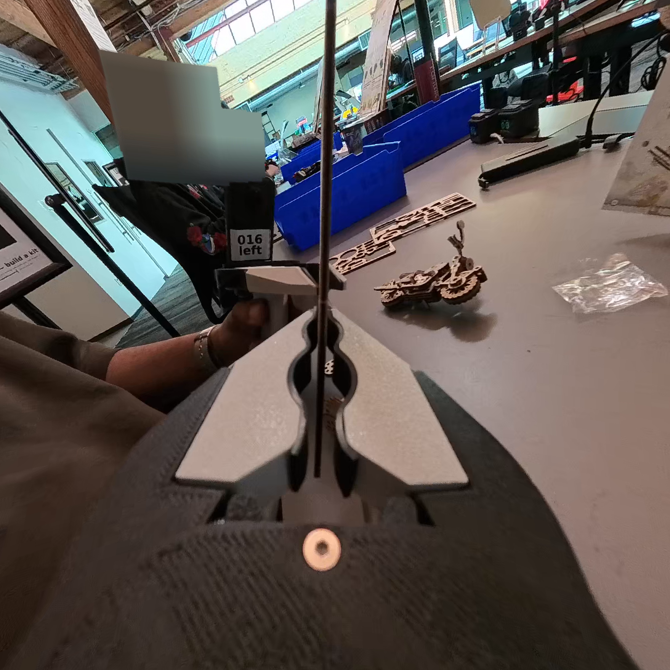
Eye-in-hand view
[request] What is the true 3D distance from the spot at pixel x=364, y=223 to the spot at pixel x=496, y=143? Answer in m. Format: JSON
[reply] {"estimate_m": 0.355}
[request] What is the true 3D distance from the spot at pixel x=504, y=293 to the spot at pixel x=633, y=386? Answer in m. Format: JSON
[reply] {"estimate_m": 0.136}
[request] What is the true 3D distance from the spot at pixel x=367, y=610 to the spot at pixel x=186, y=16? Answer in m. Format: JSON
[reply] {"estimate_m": 7.071}
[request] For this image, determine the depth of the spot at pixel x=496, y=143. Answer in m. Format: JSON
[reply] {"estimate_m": 0.699}
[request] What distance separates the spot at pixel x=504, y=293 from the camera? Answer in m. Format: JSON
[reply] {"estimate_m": 0.309}
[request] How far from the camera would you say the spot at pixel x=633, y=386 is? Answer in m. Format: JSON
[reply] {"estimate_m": 0.195}
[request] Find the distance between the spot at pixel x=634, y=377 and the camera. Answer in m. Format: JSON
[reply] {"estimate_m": 0.199}
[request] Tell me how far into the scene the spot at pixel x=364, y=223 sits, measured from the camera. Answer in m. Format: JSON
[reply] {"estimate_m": 0.651}
